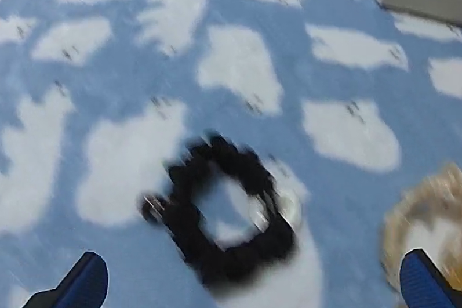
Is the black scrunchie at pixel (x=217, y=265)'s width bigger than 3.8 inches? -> No
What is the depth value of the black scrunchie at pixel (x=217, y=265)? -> 5.5 inches
